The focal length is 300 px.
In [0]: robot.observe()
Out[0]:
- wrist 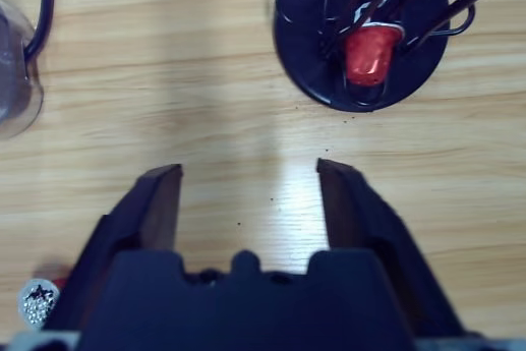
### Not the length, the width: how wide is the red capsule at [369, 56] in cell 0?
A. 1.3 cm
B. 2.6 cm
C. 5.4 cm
B

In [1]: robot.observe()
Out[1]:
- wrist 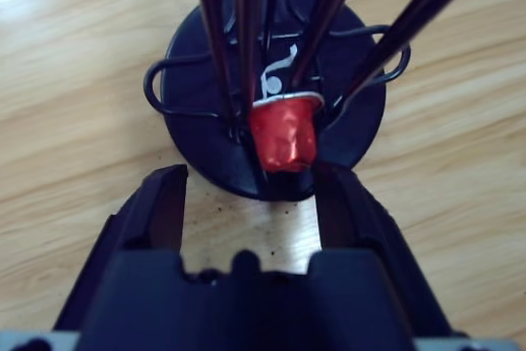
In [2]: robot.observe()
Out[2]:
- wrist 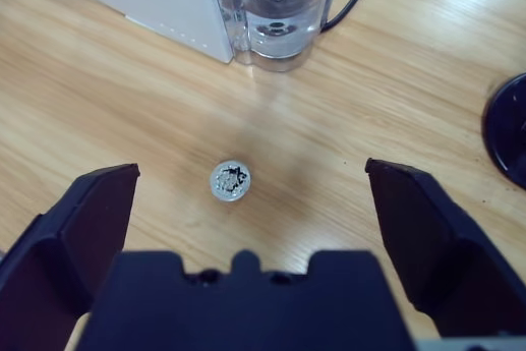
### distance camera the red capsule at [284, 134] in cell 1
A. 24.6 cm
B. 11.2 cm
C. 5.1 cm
B

